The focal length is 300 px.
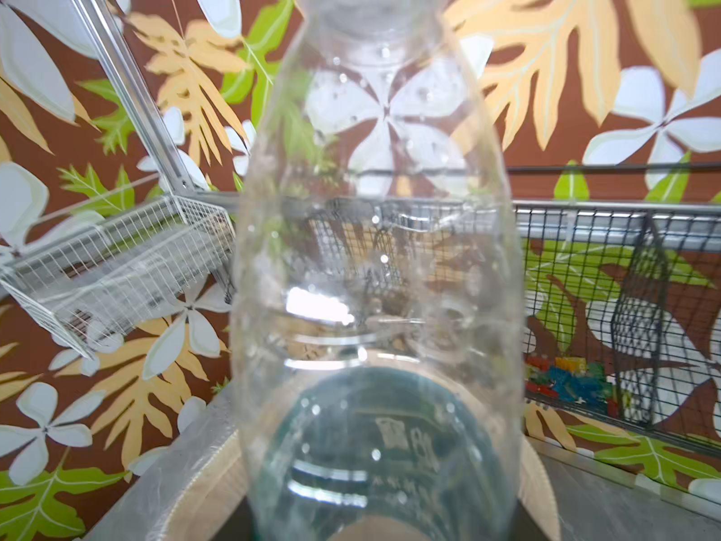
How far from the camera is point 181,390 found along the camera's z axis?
69.6 centimetres

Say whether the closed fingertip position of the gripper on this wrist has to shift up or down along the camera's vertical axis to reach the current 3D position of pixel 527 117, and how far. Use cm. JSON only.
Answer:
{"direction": "up", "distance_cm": 18.5}

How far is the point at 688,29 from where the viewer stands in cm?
20.2

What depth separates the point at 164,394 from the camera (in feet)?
2.186

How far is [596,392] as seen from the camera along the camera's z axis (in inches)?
10.20

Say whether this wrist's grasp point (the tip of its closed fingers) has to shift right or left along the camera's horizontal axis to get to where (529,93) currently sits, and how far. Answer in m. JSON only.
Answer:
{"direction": "right", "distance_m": 0.149}

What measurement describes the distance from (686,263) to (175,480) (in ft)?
2.681

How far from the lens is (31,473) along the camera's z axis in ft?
1.659

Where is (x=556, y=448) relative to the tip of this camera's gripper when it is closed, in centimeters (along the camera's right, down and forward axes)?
(31.7, 22.2, 38.8)

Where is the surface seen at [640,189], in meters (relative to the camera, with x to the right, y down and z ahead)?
(0.255, -0.069, 0.263)

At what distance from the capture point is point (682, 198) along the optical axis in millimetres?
250

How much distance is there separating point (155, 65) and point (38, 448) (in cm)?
59.8

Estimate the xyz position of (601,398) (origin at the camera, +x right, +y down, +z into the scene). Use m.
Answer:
(0.210, 0.104, 0.254)

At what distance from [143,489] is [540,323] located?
74.0 centimetres

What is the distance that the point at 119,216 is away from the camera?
539mm

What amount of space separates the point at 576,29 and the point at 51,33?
2.198 ft

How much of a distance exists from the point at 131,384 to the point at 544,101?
2.561 feet

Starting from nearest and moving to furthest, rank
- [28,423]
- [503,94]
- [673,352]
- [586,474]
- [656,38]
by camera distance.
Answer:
[656,38]
[503,94]
[673,352]
[586,474]
[28,423]

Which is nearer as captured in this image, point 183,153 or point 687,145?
point 687,145

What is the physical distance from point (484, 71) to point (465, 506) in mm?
320

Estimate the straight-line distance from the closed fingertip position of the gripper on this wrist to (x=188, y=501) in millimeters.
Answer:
239

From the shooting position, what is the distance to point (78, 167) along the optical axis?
50.1 centimetres

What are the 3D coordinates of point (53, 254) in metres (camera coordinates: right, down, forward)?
(-0.452, -0.022, 0.470)

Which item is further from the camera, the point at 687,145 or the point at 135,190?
the point at 135,190

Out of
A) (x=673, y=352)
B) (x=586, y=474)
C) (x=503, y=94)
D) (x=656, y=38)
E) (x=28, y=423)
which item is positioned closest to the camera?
(x=656, y=38)

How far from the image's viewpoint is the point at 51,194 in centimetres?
47.9

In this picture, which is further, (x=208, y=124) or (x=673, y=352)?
(x=208, y=124)
